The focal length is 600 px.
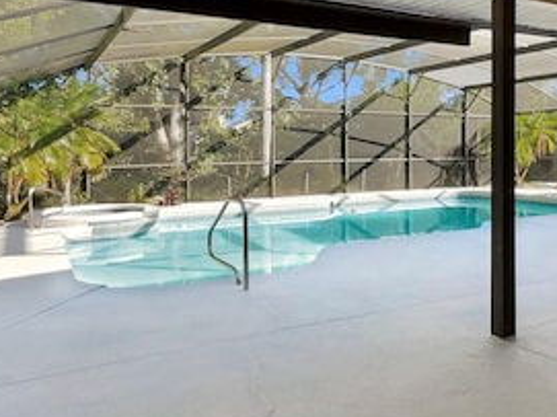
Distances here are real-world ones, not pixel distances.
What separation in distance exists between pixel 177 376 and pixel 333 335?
115 cm

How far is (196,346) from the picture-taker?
4.22 m

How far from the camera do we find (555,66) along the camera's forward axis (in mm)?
11614

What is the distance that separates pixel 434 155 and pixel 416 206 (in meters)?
3.07

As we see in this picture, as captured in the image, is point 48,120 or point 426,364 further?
point 48,120

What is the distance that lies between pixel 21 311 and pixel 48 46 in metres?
4.41

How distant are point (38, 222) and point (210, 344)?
6.40 m

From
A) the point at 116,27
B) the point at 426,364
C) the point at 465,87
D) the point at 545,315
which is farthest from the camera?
the point at 465,87

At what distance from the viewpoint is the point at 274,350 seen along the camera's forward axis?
13.3 feet

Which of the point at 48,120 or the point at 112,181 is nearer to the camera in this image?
the point at 48,120

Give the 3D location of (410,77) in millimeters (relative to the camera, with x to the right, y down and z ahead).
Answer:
(3500, -3481, 15265)

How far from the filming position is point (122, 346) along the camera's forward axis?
168 inches

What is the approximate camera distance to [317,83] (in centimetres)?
1477

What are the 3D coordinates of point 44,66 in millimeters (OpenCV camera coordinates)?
(-3665, -2299, 9933)

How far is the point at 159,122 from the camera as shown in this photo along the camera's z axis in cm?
1292

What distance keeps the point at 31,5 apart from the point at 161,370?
165 inches

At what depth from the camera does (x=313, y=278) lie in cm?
614

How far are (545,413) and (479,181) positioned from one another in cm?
1440

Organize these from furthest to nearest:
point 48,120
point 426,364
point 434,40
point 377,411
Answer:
point 48,120, point 434,40, point 426,364, point 377,411

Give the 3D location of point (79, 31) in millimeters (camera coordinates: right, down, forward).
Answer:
(-2469, -2260, 7788)

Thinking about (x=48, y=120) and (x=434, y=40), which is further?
(x=48, y=120)

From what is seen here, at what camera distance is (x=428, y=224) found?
11862 mm

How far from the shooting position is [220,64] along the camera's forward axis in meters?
13.8
